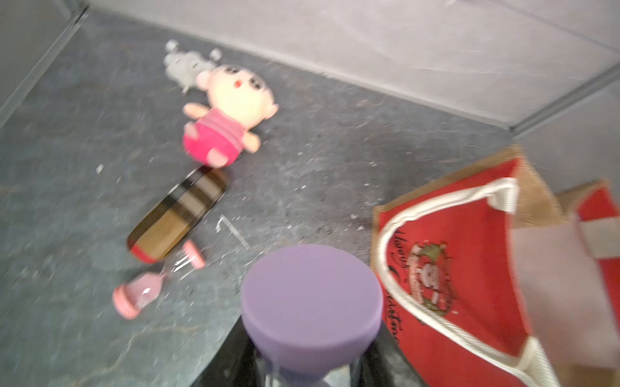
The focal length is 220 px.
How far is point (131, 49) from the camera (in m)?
0.45
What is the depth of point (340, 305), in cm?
6.7
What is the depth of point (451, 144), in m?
0.57
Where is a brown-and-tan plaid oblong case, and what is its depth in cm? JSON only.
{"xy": [158, 234], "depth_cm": 30.1}
